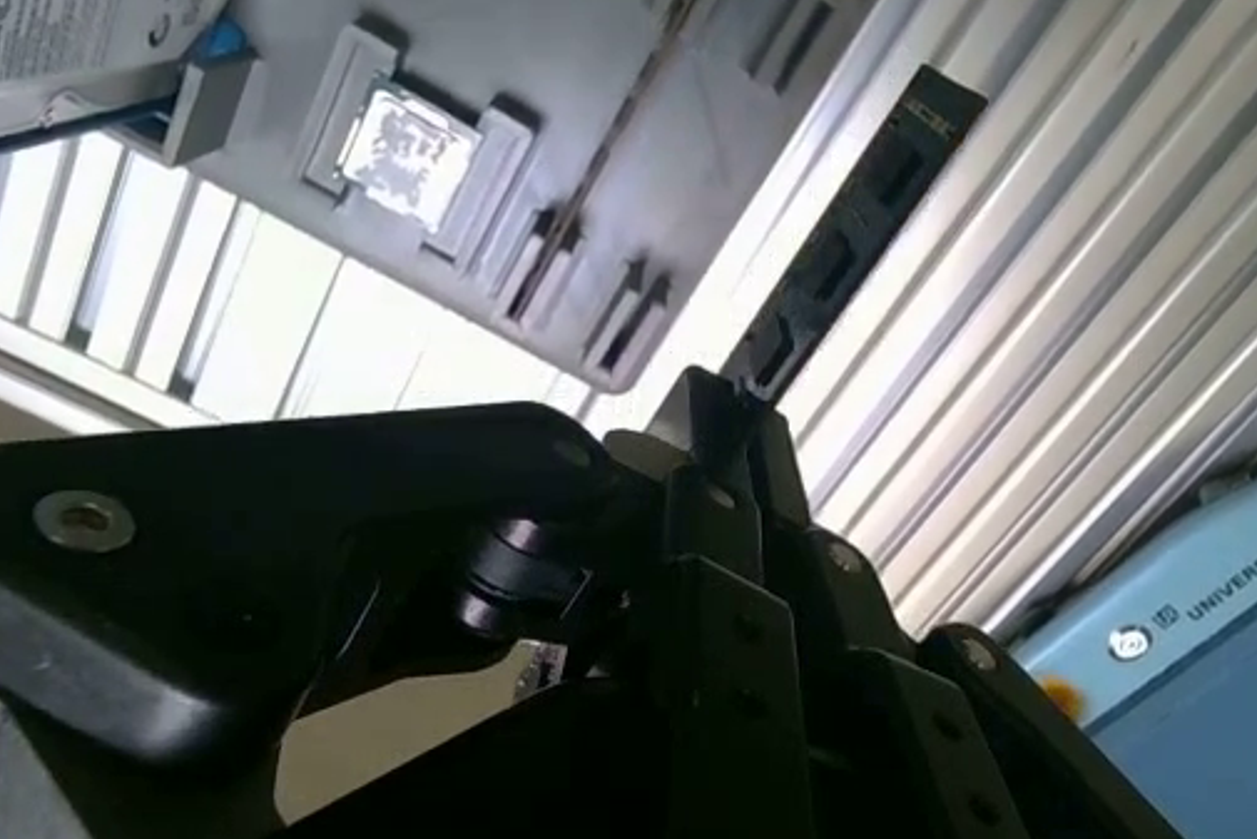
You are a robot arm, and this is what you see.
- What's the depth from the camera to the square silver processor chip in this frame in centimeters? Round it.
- 31 cm
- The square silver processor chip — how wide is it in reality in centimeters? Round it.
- 4 cm
